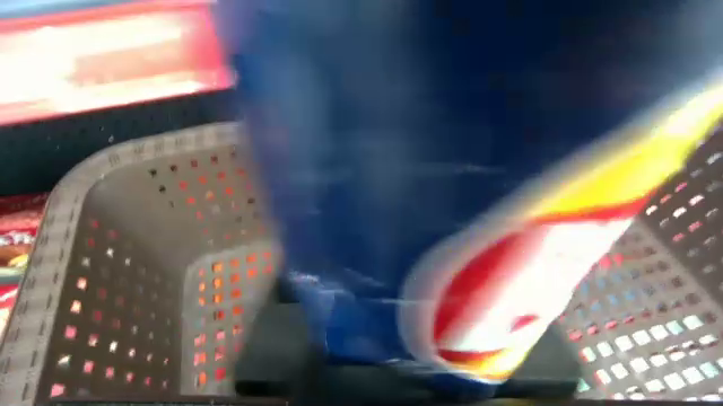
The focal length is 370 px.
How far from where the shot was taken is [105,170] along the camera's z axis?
0.621ft

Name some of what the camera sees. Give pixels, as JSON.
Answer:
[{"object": "can", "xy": [373, 169]}]

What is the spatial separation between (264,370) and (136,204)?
17.7 cm

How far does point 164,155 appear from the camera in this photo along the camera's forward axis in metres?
0.20

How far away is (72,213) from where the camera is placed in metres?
0.17

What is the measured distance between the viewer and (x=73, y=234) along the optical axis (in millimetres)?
168

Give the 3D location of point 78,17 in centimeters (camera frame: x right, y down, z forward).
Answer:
(-14.5, -9.6, 18.9)

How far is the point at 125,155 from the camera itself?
0.643ft

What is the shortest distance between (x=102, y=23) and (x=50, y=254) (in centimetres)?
11.6

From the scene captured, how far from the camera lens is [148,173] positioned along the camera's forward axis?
199 mm

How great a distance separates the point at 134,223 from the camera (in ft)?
0.68

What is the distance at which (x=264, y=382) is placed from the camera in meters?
0.07

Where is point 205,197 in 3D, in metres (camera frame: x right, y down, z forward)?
(-0.092, -0.003, 0.218)
